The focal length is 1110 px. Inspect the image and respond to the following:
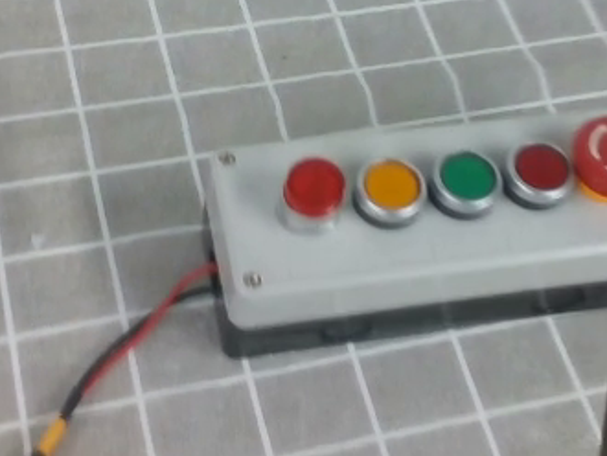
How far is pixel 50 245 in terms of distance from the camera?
0.51 m

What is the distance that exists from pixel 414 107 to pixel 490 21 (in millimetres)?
78

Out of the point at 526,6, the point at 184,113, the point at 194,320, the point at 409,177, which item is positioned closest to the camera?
the point at 409,177

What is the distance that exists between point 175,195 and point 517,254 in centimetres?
16.7

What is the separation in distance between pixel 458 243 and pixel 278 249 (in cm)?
7.4

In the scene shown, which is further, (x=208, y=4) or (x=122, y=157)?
(x=208, y=4)

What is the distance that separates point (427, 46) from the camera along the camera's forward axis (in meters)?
0.60

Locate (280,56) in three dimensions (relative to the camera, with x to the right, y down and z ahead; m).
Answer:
(-0.012, -0.090, 0.581)

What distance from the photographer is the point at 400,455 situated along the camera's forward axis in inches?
18.87

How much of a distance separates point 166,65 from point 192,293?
133mm

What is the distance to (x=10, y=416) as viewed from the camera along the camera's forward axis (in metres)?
0.47

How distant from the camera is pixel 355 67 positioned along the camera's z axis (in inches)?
22.96

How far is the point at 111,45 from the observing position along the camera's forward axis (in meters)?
0.57

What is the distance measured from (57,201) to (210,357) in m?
0.11

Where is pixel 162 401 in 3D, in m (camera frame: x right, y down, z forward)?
(-0.060, 0.074, 0.478)

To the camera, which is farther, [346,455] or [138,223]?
[138,223]

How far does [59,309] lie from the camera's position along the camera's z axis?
1.616 ft

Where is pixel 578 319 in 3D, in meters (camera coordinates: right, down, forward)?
(0.127, 0.042, 0.522)

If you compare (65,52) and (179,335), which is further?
(65,52)

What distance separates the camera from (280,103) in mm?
564

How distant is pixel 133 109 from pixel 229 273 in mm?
143

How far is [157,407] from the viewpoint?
47.6cm

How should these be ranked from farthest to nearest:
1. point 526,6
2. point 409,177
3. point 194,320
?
1. point 526,6
2. point 194,320
3. point 409,177
